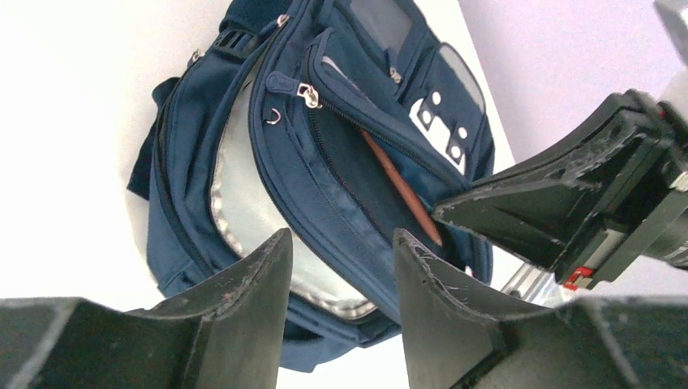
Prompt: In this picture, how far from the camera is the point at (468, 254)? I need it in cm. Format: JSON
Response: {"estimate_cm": 26.6}

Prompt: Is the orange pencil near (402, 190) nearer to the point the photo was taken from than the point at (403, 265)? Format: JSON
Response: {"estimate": false}

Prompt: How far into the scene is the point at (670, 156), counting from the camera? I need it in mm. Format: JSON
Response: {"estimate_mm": 161}

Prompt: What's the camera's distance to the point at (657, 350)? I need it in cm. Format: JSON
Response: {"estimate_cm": 3.1}

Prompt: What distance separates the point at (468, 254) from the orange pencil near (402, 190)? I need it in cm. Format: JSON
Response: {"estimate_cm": 7.4}

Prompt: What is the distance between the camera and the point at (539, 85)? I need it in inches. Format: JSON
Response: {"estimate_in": 26.3}

